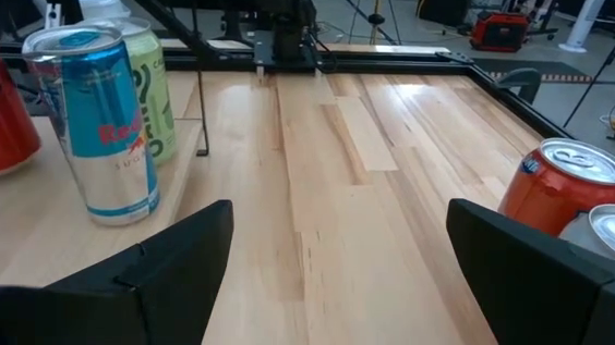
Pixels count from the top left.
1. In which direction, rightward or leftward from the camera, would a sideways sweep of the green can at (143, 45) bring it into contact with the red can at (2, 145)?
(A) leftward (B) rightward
A
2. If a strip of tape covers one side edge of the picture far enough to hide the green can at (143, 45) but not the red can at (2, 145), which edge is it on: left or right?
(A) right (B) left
A
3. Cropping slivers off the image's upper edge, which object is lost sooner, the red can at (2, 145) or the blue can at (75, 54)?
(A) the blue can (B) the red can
A
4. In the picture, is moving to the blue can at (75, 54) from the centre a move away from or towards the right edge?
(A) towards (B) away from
B
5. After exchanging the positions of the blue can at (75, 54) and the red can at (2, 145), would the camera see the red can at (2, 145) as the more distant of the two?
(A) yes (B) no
B
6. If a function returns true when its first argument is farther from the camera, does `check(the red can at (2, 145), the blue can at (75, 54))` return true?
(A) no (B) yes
B
